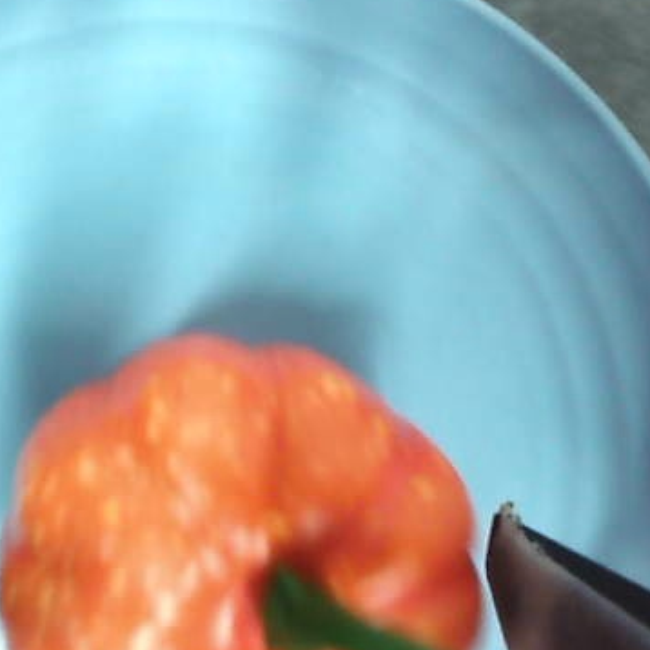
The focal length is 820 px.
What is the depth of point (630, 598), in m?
0.103
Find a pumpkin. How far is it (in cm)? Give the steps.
Pixel: (235, 561)
Edges: (0, 574), (476, 574)
Size in pixels = 476 - 0 = 476 px
True size ≈ 7.0 cm
Depth = focal length × true size / size in pixels = 820 × 7.0 / 476 = 12.1 cm
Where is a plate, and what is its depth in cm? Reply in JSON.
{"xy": [153, 162], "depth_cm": 16.5}
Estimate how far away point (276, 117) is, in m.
0.163
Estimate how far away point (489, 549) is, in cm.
13.3
